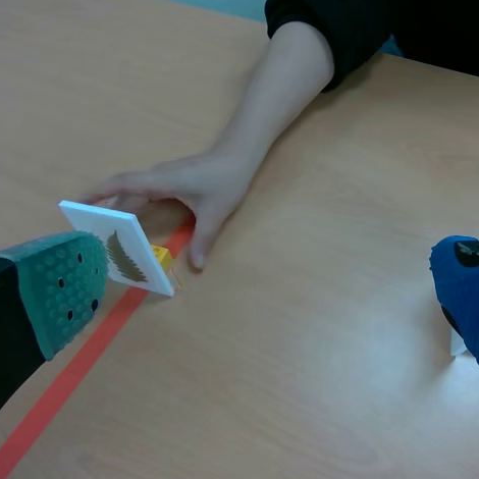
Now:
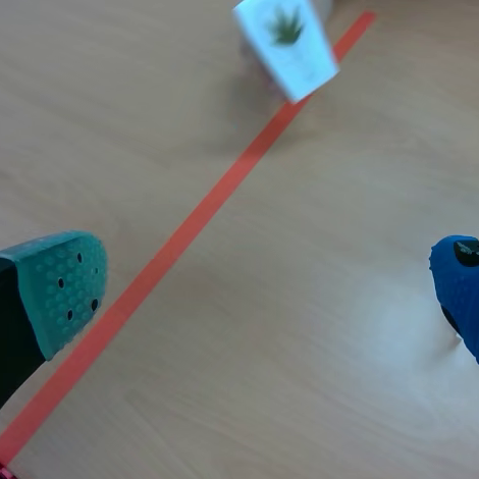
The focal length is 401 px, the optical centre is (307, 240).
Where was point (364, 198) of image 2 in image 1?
[305, 246]
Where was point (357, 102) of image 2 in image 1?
[296, 155]
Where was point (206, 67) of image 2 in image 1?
[153, 127]
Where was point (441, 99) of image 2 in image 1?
[373, 149]
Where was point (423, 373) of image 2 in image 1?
[365, 409]
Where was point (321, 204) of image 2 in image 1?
[265, 254]
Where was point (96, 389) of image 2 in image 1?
[46, 455]
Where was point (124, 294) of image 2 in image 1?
[76, 355]
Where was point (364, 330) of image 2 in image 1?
[309, 373]
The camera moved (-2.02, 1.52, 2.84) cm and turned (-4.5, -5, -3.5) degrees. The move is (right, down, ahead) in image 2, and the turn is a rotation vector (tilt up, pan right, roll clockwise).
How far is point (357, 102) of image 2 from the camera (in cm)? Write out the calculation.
Same point in image 1: (296, 155)
Lens distortion: small
Without the rotation = (296, 155) rotated by (4.5, 5, 3.5) degrees = (337, 122)
Disparity in x = 337 − 357 = -20 px
Pixels from centre = 337 − 307 = 30 px
Depth = (focal length × move right − pixels from centre × move ahead) / disparity = (401 × (-2.02) − 30 × 2.84) / (-20) = (-810.02 − 85.2) / (-20) = -895.22 / (-20) = 44.8 cm
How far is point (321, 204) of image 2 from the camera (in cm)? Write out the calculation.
Same point in image 1: (265, 254)
Lens distortion: small
Without the rotation = (265, 254) rotated by (4.5, 5, 3.5) degrees = (300, 221)
Disparity in x = 300 − 321 = -21 px
Pixels from centre = 300 − 307 = -7 px
Depth = (focal length × move right − pixels from centre × move ahead) / disparity = (401 × (-2.02) − (-7) × 2.84) / (-21) = (-810.02 − (-19.88)) / (-21) = -790.14 / (-21) = 37.6 cm
